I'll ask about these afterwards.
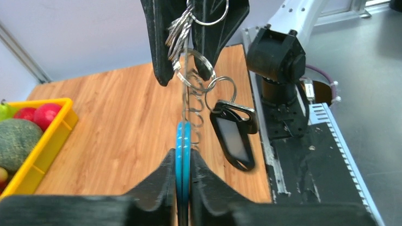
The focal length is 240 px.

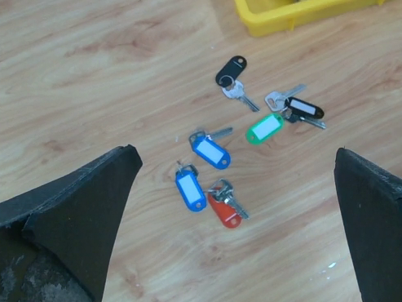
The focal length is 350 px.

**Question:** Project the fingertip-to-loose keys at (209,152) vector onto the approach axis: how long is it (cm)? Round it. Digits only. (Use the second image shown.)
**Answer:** 14

